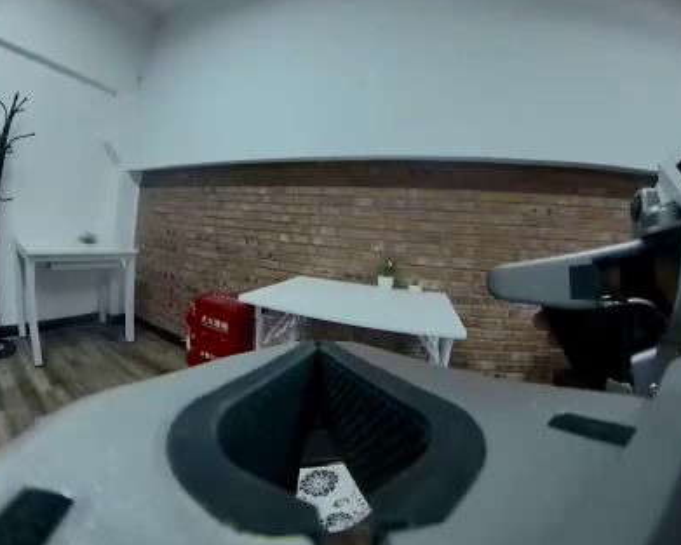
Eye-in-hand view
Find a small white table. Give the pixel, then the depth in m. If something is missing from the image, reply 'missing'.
<77, 253>, 1.25 m
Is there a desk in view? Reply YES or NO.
YES.
